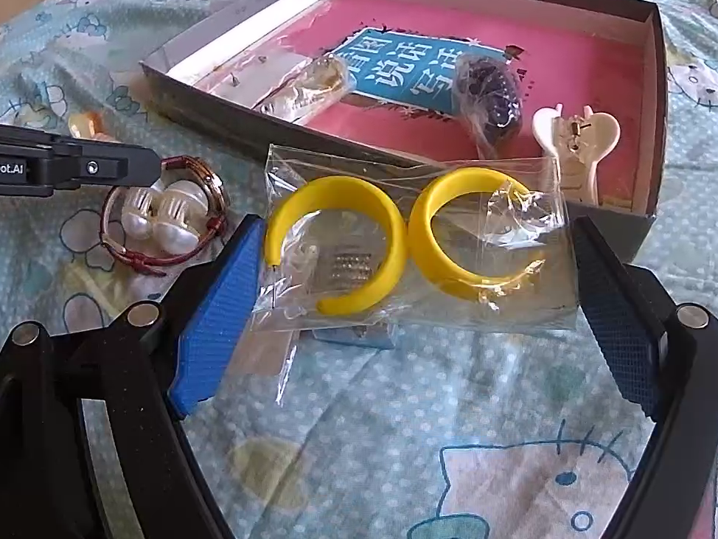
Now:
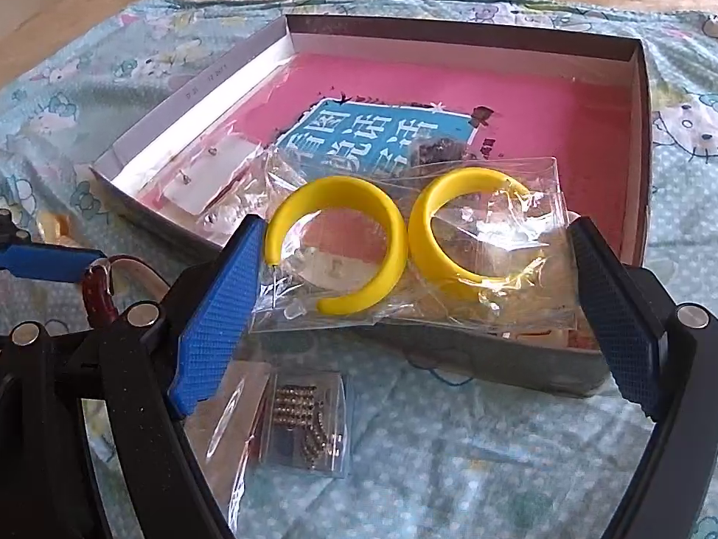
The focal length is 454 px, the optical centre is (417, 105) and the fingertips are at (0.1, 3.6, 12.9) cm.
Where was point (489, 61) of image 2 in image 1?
[519, 11]
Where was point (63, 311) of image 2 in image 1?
[96, 200]
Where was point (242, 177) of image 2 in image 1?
[294, 79]
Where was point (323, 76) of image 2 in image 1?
[363, 10]
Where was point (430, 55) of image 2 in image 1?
[465, 1]
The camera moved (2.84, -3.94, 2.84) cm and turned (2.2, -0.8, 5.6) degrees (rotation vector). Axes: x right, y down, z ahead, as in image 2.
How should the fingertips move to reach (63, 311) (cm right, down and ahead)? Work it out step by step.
Same point in image 1: (96, 200)
Lens distortion: too large to triangulate
Depth ~ 18.8 cm
Right of the camera ~ -21.4 cm
Down from the camera ~ 12.4 cm
Offset = (right, down, depth) - fingertips = (-21.4, 12.4, 18.8) - (0.1, 3.6, 12.9) = (-21.5, 8.8, 5.9) cm
Between the fingers? no
